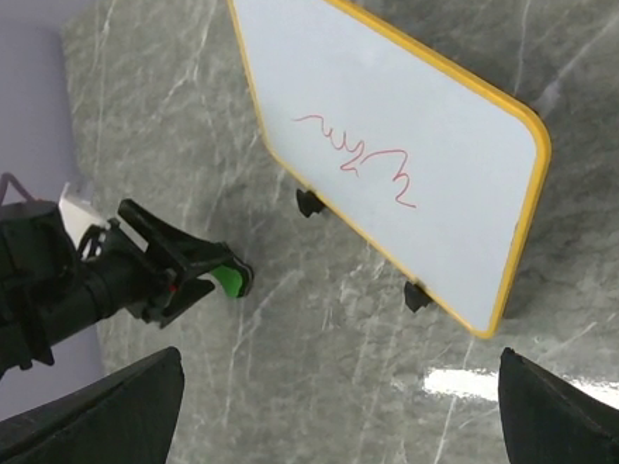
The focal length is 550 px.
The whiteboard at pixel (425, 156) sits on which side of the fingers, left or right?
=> Right.
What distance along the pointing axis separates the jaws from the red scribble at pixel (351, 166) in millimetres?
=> Around 270 mm.
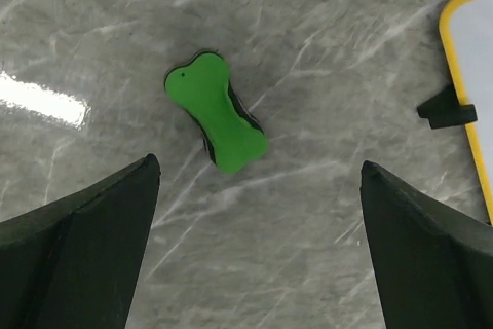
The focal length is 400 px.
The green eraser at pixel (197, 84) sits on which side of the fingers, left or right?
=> Left.
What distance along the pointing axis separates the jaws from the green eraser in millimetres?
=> Around 80 mm.
